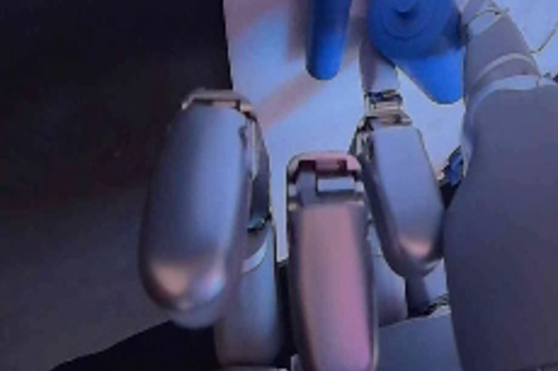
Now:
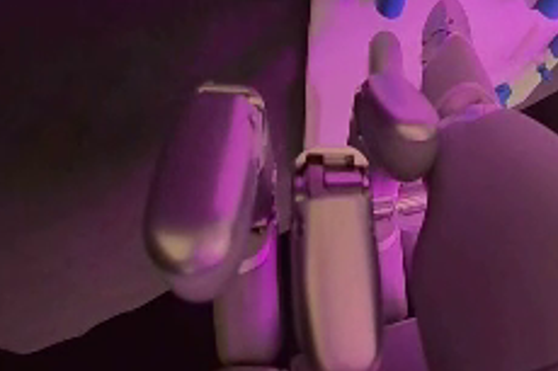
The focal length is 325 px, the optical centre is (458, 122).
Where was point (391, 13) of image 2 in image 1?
[324, 74]
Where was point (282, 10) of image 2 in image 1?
[196, 71]
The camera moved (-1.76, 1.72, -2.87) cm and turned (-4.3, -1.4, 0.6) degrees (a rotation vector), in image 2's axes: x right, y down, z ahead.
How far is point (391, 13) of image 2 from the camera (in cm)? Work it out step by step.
Same point in image 1: (324, 74)
Lens distortion: too large to triangulate
Estimated depth ≈ 14.3 cm
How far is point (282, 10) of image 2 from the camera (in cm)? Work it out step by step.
Same point in image 1: (196, 71)
Lens distortion: too large to triangulate
Estimated depth ≈ 12.5 cm
